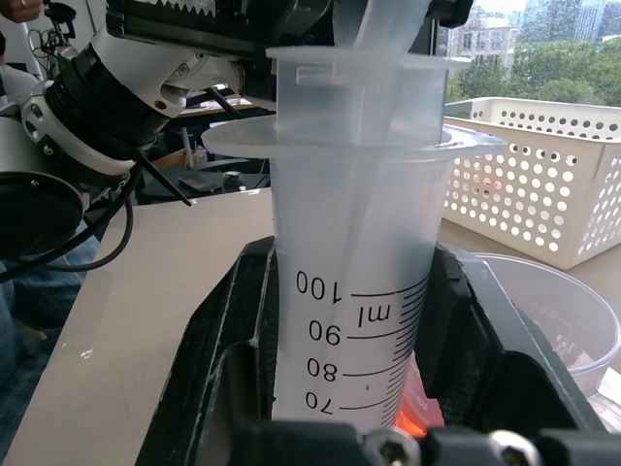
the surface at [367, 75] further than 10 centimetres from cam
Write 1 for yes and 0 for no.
0
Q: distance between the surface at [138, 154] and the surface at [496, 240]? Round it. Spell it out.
thirty-seven centimetres
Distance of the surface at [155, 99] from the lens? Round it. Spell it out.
twenty-one centimetres
